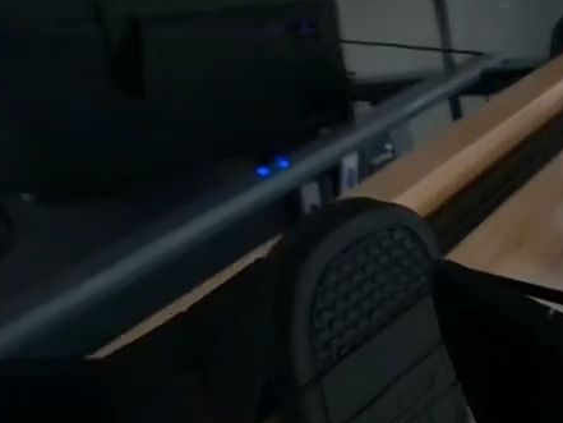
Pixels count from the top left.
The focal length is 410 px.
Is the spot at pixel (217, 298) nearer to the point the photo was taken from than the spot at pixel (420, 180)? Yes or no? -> yes
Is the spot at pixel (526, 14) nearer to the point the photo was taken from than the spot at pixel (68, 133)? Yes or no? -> no
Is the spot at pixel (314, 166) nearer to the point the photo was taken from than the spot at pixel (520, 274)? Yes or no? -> no
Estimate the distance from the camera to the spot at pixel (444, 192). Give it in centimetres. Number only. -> 25.0
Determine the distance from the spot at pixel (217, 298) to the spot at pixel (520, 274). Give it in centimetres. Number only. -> 33.8
